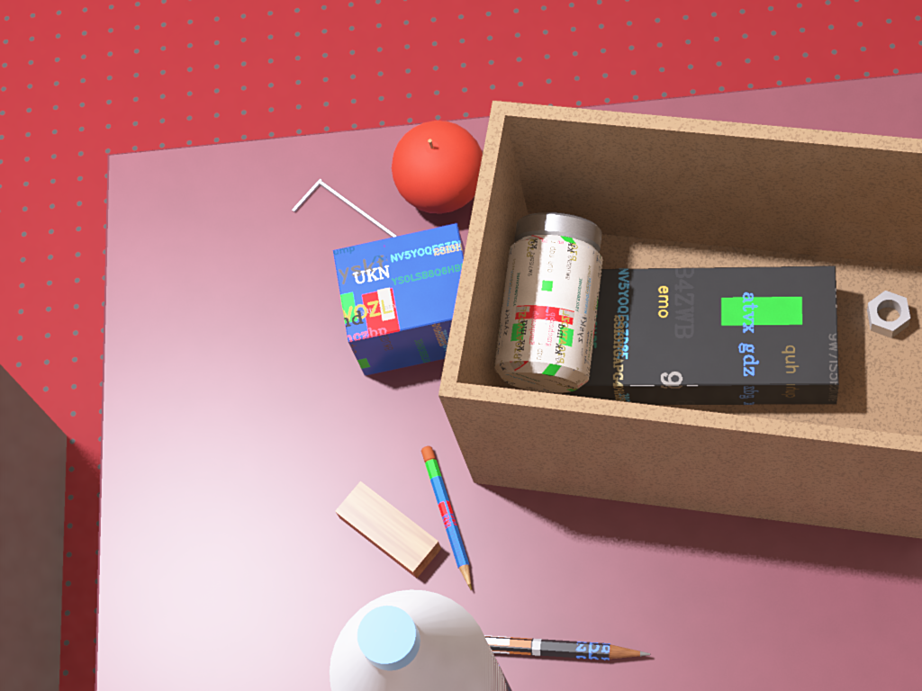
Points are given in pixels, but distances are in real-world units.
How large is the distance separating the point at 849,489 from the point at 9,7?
1361mm

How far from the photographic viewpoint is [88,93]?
2.258 meters

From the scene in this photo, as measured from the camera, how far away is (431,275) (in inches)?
54.45

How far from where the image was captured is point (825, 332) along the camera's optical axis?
4.450 ft

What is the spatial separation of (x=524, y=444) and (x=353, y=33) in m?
1.037

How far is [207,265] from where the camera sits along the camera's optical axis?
1480 millimetres

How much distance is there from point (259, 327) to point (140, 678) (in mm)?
259

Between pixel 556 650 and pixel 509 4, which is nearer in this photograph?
pixel 556 650

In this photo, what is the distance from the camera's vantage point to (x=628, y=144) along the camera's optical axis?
1.310 metres

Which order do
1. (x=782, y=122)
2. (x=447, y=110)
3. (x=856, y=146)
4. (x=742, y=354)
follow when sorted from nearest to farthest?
(x=856, y=146)
(x=742, y=354)
(x=782, y=122)
(x=447, y=110)

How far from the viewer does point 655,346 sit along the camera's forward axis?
1.368m

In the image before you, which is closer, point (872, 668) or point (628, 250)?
point (872, 668)

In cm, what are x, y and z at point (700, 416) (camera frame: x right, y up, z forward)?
(14.0, -4.1, 121.1)

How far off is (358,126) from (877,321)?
93.0 cm

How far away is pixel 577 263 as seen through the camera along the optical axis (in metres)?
1.332

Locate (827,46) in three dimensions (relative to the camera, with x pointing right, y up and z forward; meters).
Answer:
(0.382, 0.313, 2.161)

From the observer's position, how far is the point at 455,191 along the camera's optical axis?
56.22 inches
